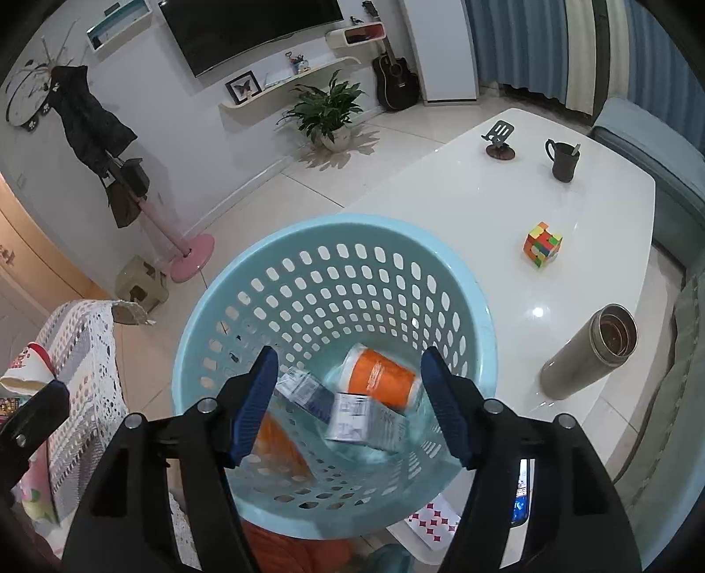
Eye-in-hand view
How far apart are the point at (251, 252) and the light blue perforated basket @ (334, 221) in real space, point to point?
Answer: About 9.2 cm apart.
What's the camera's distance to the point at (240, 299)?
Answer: 27.7 cm.
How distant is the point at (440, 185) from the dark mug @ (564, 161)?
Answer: That's roughly 36.0 cm.
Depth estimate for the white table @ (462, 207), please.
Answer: It's 56.4 cm away.
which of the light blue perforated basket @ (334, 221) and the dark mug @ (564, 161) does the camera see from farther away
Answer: The dark mug is more distant.
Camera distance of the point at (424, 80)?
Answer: Depth: 166.5 cm.
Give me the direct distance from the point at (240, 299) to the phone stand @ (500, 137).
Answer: Roughly 76.3 cm in a straight line.
